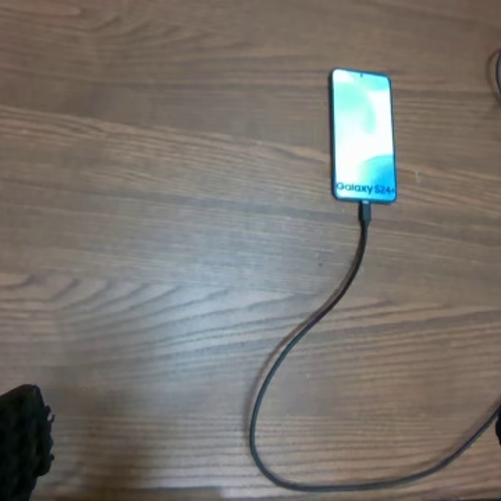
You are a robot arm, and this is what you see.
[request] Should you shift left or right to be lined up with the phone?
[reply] right
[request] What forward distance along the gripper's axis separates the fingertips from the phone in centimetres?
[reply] 42.5
